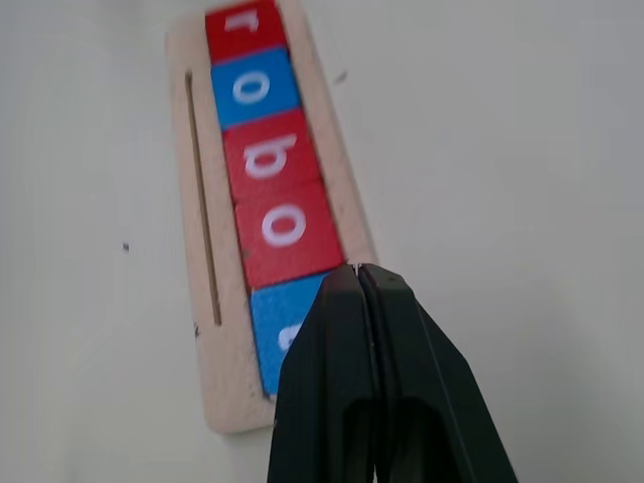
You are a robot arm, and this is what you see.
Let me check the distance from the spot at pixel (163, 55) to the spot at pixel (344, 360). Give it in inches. ~6.8 inches
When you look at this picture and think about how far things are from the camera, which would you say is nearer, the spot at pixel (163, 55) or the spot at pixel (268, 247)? The closer one is the spot at pixel (268, 247).
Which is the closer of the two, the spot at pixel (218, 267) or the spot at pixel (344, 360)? The spot at pixel (344, 360).
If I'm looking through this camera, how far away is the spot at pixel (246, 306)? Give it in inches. I'd say 4.8 inches.
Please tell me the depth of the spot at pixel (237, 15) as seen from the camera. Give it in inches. Depth: 6.3 inches.
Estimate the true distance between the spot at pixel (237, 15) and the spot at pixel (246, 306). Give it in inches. About 4.7 inches.
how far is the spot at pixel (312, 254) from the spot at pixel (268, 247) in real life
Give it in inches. Estimated: 0.6 inches.
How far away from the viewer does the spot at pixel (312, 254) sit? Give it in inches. Looks like 4.8 inches.
